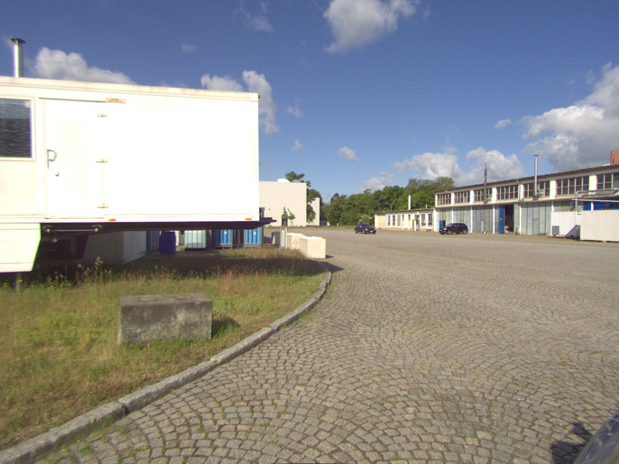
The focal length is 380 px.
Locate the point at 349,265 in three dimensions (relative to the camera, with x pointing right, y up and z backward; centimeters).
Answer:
(139, -111, -1324)

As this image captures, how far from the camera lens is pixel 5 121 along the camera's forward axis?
8.75m

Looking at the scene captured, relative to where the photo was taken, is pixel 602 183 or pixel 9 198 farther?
pixel 602 183

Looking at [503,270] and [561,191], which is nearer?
[503,270]

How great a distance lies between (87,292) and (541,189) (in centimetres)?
5346

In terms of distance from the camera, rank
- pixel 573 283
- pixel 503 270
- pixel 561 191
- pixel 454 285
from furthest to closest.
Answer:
pixel 561 191 > pixel 503 270 > pixel 573 283 > pixel 454 285

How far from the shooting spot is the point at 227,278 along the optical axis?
760 cm

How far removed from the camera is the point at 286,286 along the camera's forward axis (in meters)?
7.95

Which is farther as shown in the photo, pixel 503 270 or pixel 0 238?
pixel 503 270

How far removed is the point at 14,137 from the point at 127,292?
5.18 meters

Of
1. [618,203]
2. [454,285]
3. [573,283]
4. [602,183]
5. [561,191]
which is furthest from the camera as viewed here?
[561,191]

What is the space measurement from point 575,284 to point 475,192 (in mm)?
54823

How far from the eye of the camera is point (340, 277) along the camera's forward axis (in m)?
10.2

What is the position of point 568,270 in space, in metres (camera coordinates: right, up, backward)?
(8.43, -1.21, -12.42)

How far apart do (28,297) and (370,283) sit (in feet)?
21.7

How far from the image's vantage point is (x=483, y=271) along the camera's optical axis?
39.8 ft

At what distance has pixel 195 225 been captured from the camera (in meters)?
7.90

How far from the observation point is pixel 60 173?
22.5ft

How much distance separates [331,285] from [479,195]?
5738 cm

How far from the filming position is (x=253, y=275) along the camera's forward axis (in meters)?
8.06

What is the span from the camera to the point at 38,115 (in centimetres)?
676

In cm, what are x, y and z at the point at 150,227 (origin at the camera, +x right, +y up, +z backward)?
(-318, 8, -771)

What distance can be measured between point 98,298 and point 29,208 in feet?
6.65
